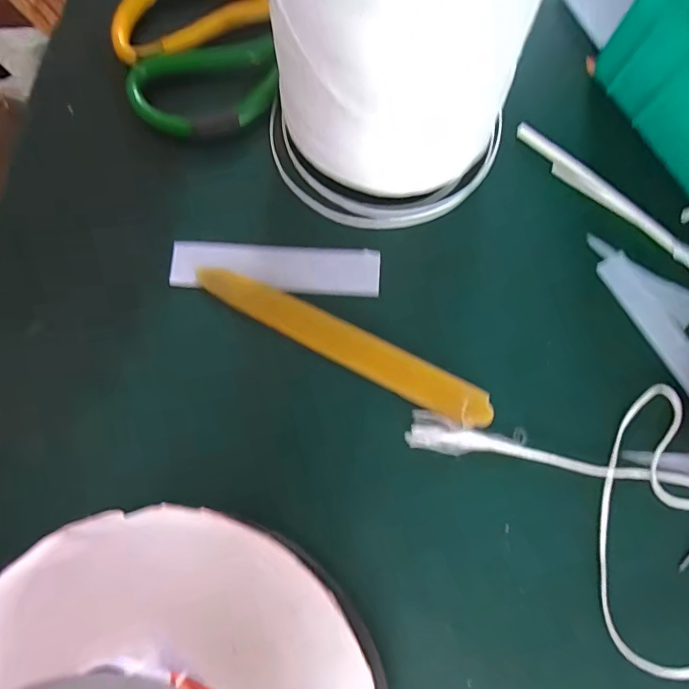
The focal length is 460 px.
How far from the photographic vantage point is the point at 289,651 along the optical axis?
7.78 inches

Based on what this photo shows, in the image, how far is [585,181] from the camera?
0.823 feet

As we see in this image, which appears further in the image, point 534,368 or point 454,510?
point 534,368

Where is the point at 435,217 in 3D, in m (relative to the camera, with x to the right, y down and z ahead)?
(0.050, -0.070, 0.253)

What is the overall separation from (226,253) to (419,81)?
126 millimetres

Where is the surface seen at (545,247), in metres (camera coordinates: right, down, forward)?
(0.110, -0.053, 0.249)

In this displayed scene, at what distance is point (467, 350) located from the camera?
0.259 meters

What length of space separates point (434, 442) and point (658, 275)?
0.150 meters

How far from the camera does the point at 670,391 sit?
22.6 centimetres

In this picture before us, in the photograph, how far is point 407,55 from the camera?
171 millimetres

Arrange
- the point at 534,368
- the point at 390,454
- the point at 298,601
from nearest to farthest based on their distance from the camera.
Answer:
the point at 298,601 < the point at 390,454 < the point at 534,368

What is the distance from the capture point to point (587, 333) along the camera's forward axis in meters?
0.246

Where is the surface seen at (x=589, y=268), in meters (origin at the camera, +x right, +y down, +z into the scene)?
(0.132, -0.041, 0.246)

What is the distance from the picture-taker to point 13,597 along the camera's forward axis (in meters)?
0.204

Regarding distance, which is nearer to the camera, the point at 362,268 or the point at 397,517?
the point at 397,517

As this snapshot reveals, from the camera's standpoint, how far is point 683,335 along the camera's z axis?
236 millimetres

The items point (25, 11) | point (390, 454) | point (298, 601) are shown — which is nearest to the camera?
point (298, 601)

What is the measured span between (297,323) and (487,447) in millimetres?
113

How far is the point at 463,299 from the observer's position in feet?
0.837

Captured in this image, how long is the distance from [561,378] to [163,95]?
0.276 meters

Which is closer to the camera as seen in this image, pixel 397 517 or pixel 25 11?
pixel 397 517

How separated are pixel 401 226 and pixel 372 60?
3.77 inches

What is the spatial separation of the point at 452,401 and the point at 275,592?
0.392 ft
